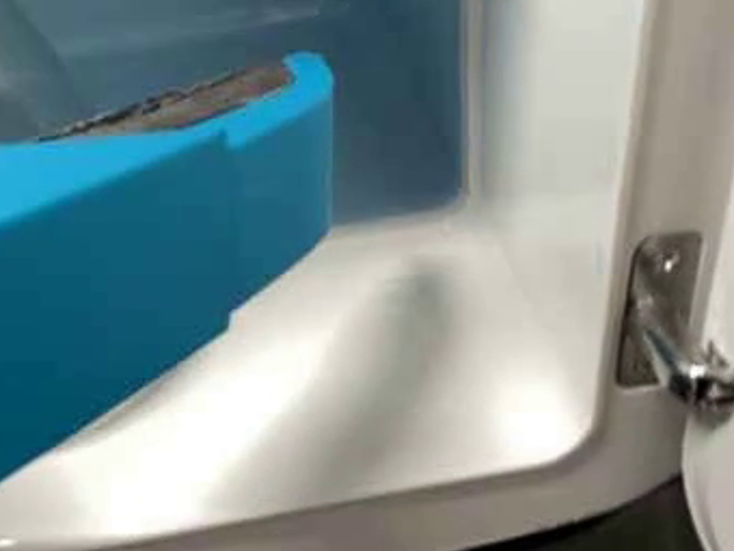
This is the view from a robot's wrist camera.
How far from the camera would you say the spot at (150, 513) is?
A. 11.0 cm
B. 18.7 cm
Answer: B.
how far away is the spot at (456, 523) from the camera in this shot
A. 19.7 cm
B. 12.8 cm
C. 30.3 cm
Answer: A.
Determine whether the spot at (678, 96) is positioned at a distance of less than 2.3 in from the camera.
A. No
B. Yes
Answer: A.
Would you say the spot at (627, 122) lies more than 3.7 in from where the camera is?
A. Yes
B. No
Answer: A.
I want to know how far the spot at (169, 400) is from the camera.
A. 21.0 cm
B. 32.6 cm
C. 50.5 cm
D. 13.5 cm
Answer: A.
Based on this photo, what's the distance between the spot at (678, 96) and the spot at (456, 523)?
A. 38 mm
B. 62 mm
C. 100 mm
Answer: C.
